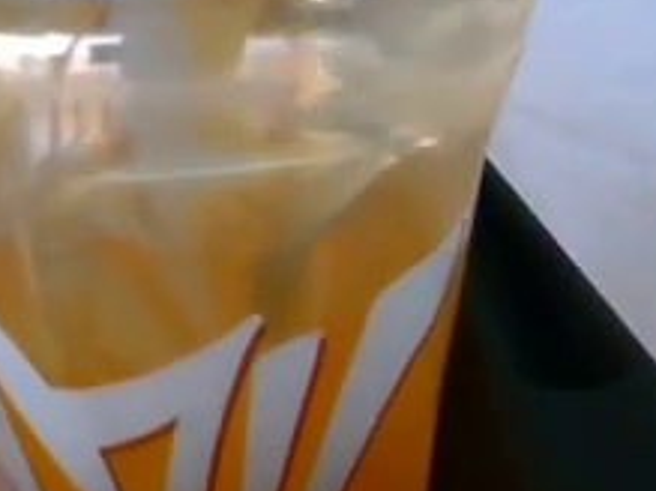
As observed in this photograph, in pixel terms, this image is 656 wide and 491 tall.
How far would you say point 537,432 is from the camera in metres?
0.09

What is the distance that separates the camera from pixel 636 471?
0.08 m

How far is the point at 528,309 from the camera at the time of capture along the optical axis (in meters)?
0.10

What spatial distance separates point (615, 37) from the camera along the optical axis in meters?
0.19

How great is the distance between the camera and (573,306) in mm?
96

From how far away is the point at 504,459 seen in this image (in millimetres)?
86
